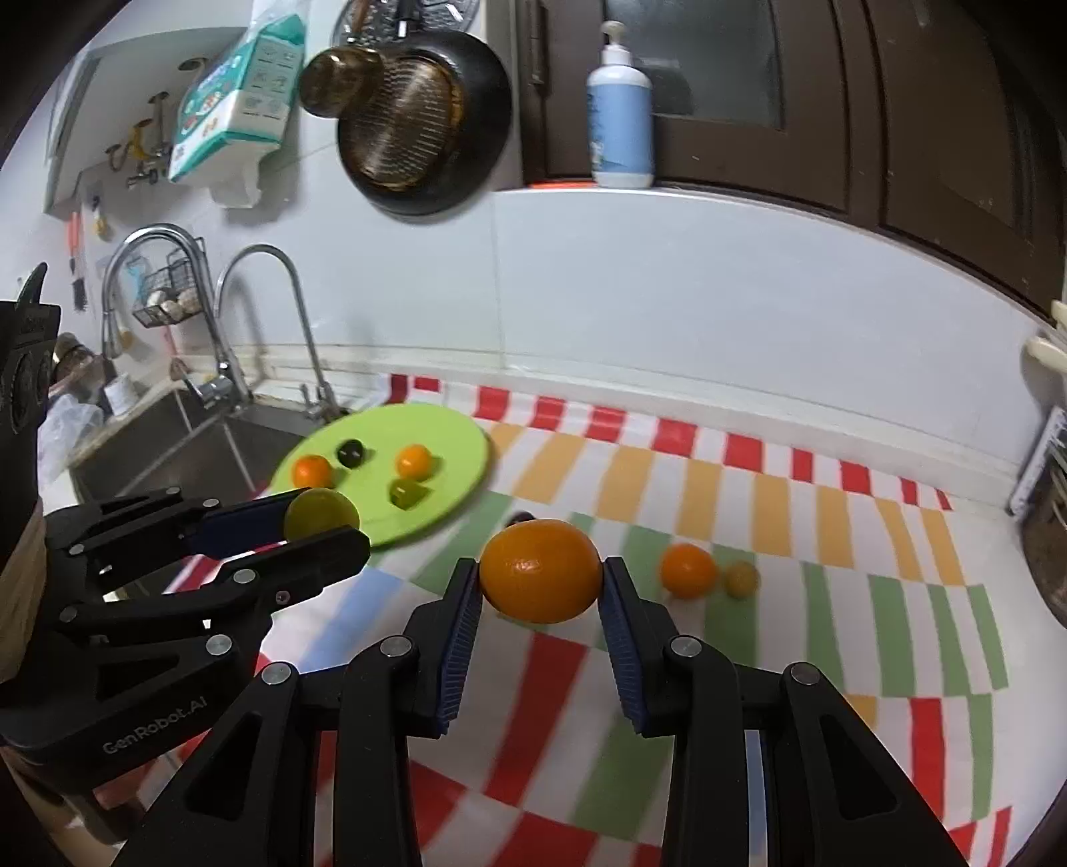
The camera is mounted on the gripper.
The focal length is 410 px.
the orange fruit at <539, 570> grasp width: 3.5 centimeters
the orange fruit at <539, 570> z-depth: 10.8 centimeters
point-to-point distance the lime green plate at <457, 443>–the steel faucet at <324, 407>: 21.6 centimeters
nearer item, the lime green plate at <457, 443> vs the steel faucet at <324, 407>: the lime green plate
